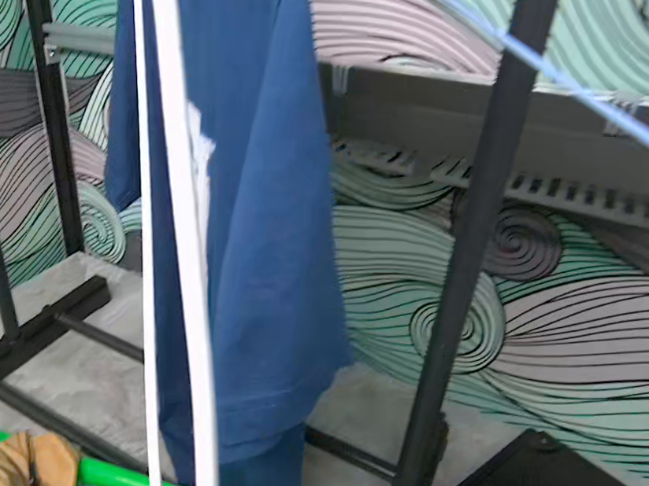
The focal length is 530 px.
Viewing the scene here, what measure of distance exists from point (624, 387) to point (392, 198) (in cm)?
33.6

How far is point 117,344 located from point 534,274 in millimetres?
560

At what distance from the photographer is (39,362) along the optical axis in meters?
0.70

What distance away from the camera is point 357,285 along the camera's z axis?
31.96 inches

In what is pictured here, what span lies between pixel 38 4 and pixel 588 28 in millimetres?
773

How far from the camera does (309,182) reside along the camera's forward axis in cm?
26.8

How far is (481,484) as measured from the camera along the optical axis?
0.59m

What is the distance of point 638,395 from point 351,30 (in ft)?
1.71

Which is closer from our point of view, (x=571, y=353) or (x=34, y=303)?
(x=571, y=353)

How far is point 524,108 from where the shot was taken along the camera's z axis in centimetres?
35.6

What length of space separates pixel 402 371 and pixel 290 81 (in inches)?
25.36

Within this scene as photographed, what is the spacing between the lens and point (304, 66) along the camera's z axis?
248 mm

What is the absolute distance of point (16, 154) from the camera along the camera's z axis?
0.85m

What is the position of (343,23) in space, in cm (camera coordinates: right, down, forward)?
(1.5, -24.4, 67.9)

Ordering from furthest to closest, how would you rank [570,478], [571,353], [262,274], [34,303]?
[34,303] > [571,353] > [570,478] > [262,274]

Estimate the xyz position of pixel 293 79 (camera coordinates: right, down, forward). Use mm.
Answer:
(-16, -69, 249)

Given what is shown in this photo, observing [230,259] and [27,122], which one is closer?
[230,259]

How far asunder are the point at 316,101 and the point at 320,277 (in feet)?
0.28

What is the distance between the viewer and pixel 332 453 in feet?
2.15

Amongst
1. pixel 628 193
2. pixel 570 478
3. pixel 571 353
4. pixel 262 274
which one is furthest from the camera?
pixel 571 353

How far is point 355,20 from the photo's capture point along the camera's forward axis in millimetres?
673

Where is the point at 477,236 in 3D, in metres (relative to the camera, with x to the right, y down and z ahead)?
(0.098, -0.003, 0.395)
